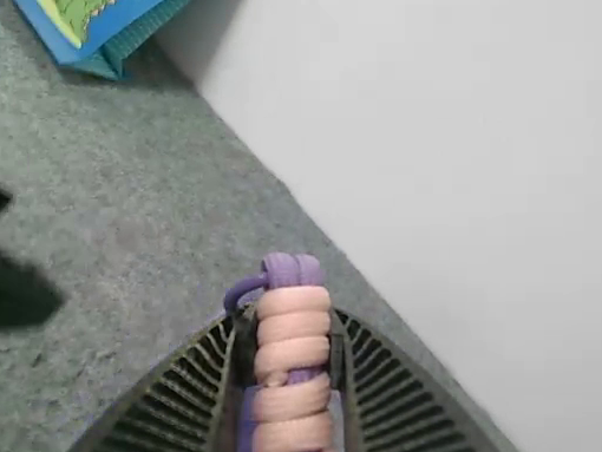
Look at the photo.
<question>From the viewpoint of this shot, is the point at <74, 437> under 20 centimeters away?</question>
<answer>no</answer>
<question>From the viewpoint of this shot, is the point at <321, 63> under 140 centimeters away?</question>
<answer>yes</answer>
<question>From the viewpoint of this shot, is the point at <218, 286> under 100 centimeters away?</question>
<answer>yes</answer>
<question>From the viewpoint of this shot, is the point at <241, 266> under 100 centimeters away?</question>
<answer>yes</answer>
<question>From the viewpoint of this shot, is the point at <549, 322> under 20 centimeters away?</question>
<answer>no</answer>
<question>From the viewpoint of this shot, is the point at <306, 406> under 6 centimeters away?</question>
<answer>no</answer>
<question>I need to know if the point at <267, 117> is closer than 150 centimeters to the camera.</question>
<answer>yes</answer>
